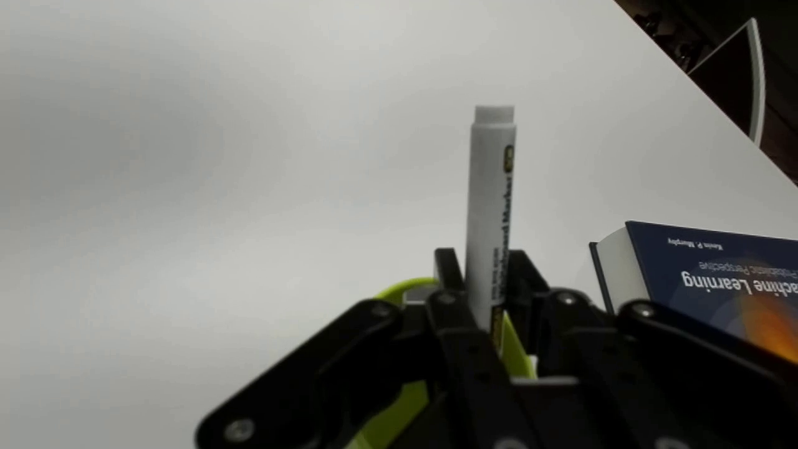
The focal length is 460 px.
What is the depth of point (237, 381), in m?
0.246
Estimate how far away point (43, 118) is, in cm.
28.0
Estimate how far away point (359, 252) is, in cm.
30.7
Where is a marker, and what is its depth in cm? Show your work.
Pixel: (490, 187)
Endpoints: (467, 217), (510, 219)
Size in the image = √((510 - 467)² + (219 - 217)²) = 43 px
Real size ≈ 1.4 cm
Depth = focal length × real size / size in the image = 460 × 1.4 / 43 = 15.0 cm
